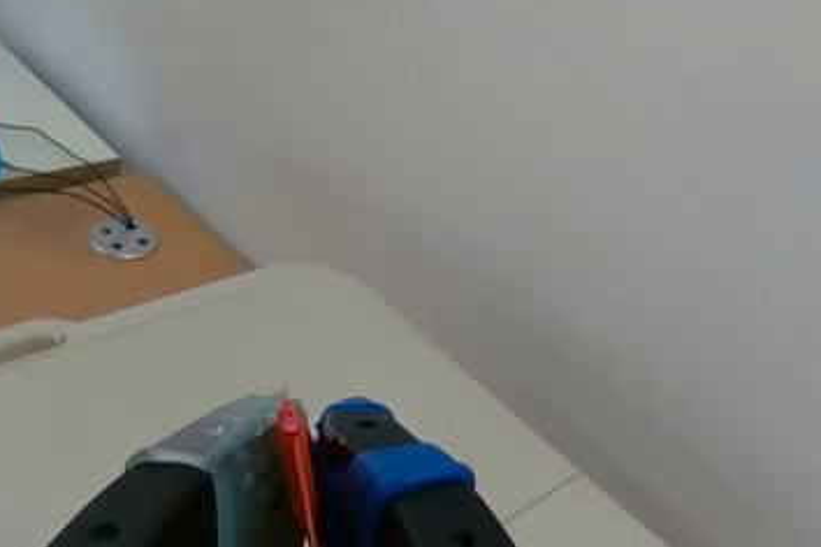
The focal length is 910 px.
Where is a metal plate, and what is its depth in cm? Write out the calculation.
Location: (114, 242)
Endpoints: (91, 233), (155, 246)
Apparent size = sqrt((155 - 91)^2 + (246 - 233)^2) = 65 px
Real size: about 7.2 cm
Depth = focal length * real size / apparent size = 910 * 7.2 / 65 = 100.8 cm
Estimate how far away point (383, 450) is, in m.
0.109
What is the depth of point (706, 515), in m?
0.710
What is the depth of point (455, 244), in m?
0.799
